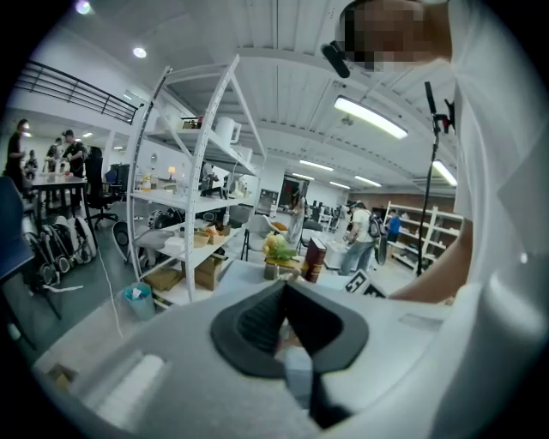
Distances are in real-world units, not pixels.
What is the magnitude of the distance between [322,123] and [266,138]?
1.925m

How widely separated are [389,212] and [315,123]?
403.7 cm

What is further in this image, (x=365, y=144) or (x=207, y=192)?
(x=365, y=144)

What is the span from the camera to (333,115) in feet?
6.447

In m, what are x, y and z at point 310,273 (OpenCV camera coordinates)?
(0.138, 0.271, 0.587)

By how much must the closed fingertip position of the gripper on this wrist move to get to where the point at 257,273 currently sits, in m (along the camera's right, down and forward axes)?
(-0.131, 0.238, 0.525)

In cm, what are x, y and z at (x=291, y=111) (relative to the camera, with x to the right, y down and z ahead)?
(19.6, -215.8, 218.7)

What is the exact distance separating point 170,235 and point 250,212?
1.304 m

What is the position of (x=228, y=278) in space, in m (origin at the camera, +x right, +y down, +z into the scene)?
(-0.245, 0.280, 0.544)

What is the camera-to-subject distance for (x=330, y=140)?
110.06 inches

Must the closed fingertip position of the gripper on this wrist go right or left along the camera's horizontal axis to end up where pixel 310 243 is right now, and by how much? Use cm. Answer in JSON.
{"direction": "right", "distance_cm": 15.2}

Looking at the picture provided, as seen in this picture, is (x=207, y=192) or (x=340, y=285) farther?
(x=207, y=192)

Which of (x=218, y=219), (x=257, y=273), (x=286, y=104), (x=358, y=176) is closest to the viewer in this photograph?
(x=257, y=273)

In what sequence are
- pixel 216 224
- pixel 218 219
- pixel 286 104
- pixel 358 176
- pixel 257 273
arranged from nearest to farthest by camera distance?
pixel 257 273 → pixel 216 224 → pixel 218 219 → pixel 286 104 → pixel 358 176

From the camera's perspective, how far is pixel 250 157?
5.233 ft

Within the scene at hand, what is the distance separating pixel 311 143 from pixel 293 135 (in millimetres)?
849

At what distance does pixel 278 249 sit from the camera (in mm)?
622

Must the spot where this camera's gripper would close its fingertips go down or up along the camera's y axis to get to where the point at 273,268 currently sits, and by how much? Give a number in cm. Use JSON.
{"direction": "down", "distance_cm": 18.9}

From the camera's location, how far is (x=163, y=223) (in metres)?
1.216

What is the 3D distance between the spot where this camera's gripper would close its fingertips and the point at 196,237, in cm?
101.9

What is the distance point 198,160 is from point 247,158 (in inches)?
40.45

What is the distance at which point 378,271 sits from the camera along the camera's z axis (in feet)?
8.411

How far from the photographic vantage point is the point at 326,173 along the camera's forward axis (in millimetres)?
4477

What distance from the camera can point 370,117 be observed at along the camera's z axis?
126.4cm

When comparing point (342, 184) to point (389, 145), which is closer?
point (389, 145)

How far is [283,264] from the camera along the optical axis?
599mm

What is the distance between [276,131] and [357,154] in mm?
2116
